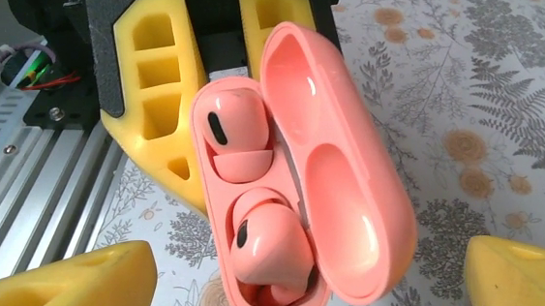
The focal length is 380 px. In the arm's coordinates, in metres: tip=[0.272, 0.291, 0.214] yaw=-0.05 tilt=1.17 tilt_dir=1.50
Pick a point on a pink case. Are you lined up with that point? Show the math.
Pink case: at (362, 231)
Spot straight below the gripper: (310, 257)
Error right in the image ≈ 0.007 m
Error up in the image ≈ -0.007 m, after correcting for the viewing angle (in raw pixels, the point is above the landing spot)
Image right, in the arm's axes = (cos(yaw), sin(yaw)) = (cos(-0.05), sin(-0.05)) = (0.999, -0.050)
Image up, in the arm's axes = (-sin(yaw), cos(yaw)) = (0.050, 0.999)
Move = error right × image right + error up × image up = 0.007 × (0.999, -0.050) + (-0.007) × (0.050, 0.999) = (0.007, -0.007) m
Goal = tip + move = (0.272, 0.291) + (0.007, -0.007) = (0.279, 0.284) m
Length of the move = √(0.007² + (-0.007)²) = 0.010 m
Lined up (within 0.02 m)? 0.010 < 0.02, so yes
